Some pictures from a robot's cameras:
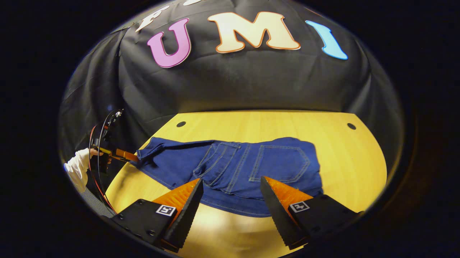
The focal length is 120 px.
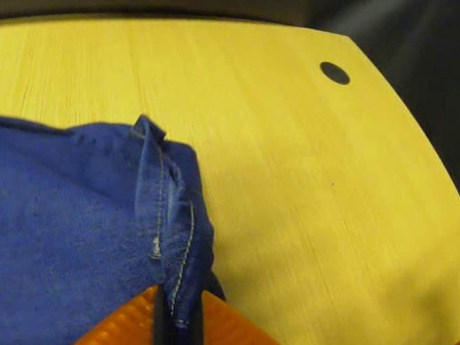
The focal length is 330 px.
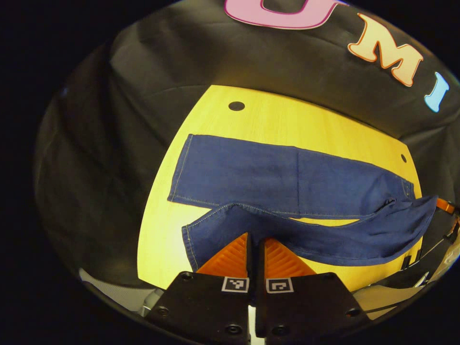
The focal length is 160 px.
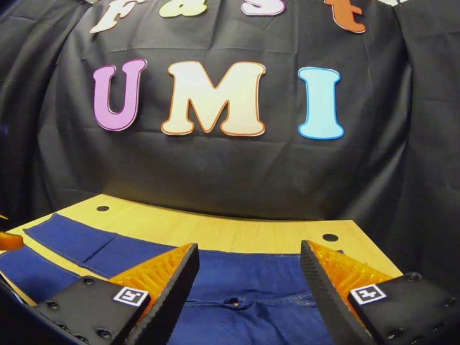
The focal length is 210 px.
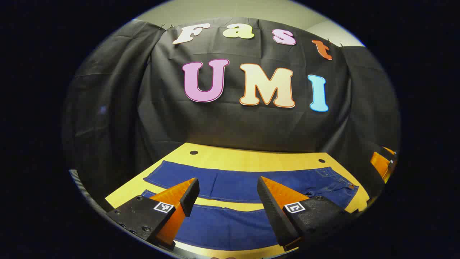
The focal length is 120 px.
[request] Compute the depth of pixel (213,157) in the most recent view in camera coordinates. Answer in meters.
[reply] 0.642 m
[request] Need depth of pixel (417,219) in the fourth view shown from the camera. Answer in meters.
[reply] 0.550 m
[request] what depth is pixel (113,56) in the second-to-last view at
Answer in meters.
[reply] 0.617 m
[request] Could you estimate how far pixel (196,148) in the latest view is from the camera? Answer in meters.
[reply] 0.740 m
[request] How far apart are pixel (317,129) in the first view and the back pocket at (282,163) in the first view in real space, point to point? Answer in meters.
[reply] 0.268 m
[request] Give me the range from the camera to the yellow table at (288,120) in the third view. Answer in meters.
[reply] 0.439 m
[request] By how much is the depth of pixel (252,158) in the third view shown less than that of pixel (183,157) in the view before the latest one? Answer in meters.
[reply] 0.326 m
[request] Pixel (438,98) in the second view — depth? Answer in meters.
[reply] 0.539 m
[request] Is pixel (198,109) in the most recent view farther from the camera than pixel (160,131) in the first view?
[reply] Yep
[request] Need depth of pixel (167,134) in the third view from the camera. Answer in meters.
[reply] 0.715 m
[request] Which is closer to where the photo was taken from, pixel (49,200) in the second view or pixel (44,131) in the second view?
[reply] Pixel (49,200) in the second view
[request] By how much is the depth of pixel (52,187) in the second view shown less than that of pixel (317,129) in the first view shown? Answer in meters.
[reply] 0.186 m
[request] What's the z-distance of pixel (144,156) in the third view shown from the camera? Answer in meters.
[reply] 0.664 m
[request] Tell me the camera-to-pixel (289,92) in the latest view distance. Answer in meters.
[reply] 0.618 m
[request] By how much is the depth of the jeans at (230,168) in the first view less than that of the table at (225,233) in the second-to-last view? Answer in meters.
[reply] 0.328 m
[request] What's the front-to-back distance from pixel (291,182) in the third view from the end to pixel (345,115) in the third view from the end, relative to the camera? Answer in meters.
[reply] 0.137 m
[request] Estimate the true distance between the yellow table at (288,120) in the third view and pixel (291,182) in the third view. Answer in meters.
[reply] 0.245 m
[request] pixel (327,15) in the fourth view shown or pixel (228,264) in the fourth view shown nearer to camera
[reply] Pixel (228,264) in the fourth view shown
